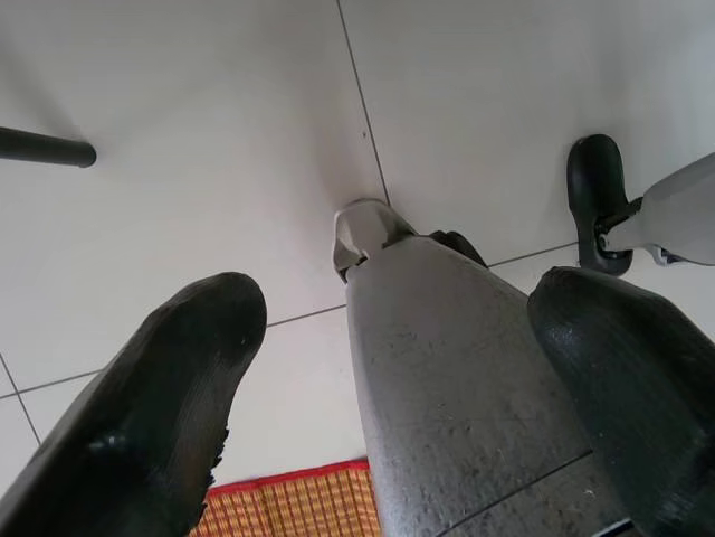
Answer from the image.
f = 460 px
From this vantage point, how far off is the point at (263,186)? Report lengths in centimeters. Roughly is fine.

61 cm

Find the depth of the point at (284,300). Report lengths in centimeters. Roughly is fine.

64 cm

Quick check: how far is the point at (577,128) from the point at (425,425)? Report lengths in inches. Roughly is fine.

24 in

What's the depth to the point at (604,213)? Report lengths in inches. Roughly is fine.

24 in

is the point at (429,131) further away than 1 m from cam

Nope

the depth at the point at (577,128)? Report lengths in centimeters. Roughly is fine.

61 cm

